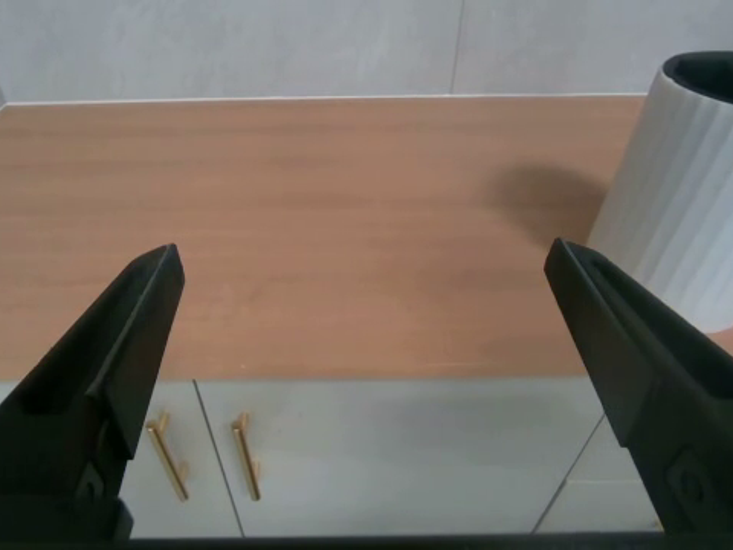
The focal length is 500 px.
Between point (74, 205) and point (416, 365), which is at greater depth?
Point (74, 205)
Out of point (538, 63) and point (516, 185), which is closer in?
Point (516, 185)
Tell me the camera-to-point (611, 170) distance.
27.0 inches
